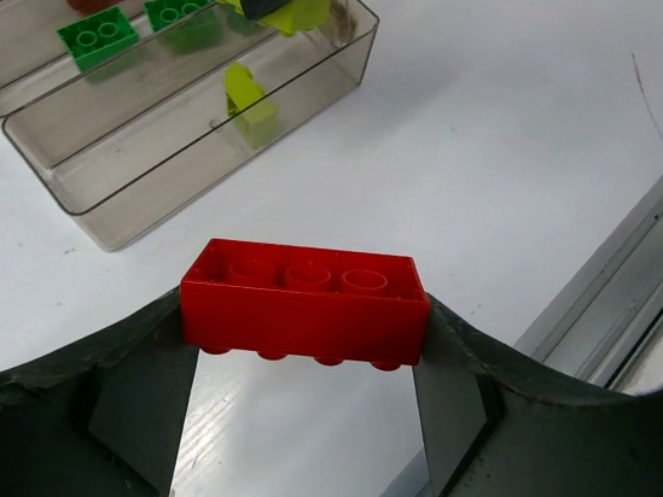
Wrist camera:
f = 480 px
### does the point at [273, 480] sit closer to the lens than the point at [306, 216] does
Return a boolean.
true

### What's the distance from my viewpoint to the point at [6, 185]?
It's 12.1 in away.

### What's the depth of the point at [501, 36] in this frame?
15.9 in.

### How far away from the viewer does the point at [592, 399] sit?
I'd estimate 2.5 in.

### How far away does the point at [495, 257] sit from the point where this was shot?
I'd estimate 13.0 in.

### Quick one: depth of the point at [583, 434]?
The camera is 2.0 in from the point at [583, 434].

